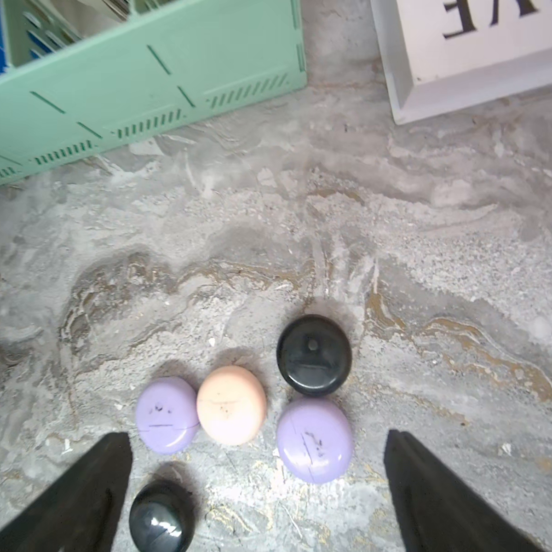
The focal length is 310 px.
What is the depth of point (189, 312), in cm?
23.9
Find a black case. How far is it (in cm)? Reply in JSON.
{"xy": [313, 355], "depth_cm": 19.9}
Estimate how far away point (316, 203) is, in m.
0.221
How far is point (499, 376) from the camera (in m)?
0.191
